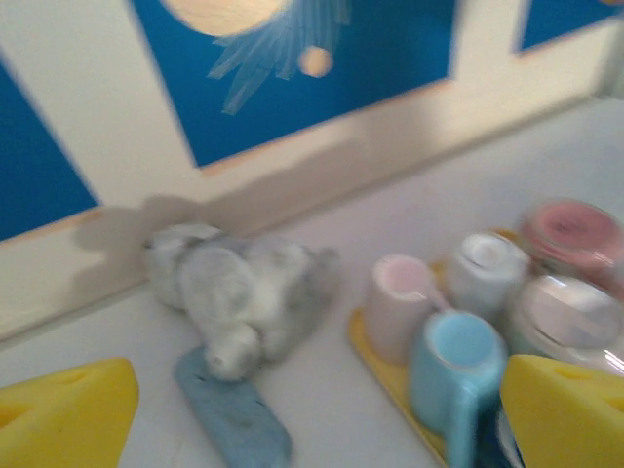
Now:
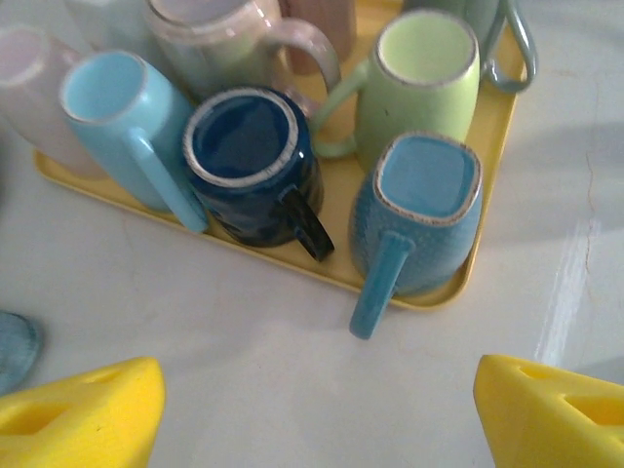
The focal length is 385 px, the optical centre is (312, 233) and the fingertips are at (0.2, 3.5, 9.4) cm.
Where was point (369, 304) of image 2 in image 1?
out of view
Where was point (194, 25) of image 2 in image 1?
[570, 349]
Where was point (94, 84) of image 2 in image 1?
[455, 334]
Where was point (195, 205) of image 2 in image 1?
[473, 458]
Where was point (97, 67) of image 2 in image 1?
[463, 323]
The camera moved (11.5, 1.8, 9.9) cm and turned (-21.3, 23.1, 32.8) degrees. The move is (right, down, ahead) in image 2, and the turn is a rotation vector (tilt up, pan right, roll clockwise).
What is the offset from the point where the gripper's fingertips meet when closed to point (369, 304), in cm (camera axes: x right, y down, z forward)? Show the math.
Match in image 1: out of view, so can't triangulate
Depth ≈ 21.0 cm
Right of the camera = (x - centre x) * depth / focal length = (369 - 312) * 21.0 / 385 = 3.1 cm
Down from the camera = (y - centre y) * depth / focal length = (304 - 233) * 21.0 / 385 = 3.9 cm
Offset = (right, down, depth) - fingertips = (3.1, 3.9, 21.0) - (0.2, 3.5, 9.4) = (2.9, 0.4, 11.6) cm
Would closing now pinch that exact spot? no
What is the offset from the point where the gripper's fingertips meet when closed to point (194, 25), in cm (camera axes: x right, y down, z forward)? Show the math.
Match in image 1: (570, 349)
Lens distortion: small
Corrected for the turn = (570, 349) rotated by (21.3, -23.1, -32.8) degrees = (373, 107)
Parallax in x = 373 - 194 = 179 px
Pixels from centre = 373 - 312 = 61 px
Depth = (focal length * move right - pixels from centre * move ahead) / parallax = (385 * 11.5 - 61 * 9.9) / 179 = (4427.5 - 603.9) / 179 = 3823.6 / 179 = 21.4 cm
Right of the camera = (x - centre x) * depth / focal length = (194 - 312) * 21.4 / 385 = -6.6 cm
Down from the camera = (y - centre y) * depth / focal length = (25 - 233) * 21.4 / 385 = -11.6 cm
Offset = (right, down, depth) - fingertips = (-6.6, -11.6, 21.4) - (0.2, 3.5, 9.4) = (-6.8, -15.1, 12.0) cm
Would closing now pinch that exact spot? no
